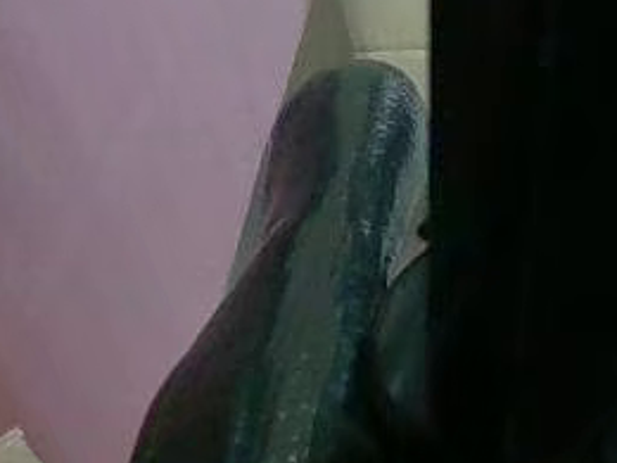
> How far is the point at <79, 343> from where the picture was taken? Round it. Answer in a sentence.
It's roughly 0.45 m from the lens.
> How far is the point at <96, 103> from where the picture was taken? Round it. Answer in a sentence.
It's roughly 0.46 m from the lens.
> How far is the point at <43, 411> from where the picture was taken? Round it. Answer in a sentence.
It's roughly 0.44 m from the lens.
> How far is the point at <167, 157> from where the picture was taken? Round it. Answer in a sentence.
It's roughly 0.53 m from the lens.
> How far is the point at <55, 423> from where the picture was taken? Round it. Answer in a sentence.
It's roughly 0.45 m from the lens.
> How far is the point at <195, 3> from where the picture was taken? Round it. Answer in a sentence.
It's roughly 0.57 m from the lens.
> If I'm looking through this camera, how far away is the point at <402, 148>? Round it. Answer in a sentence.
It's 0.08 m away.
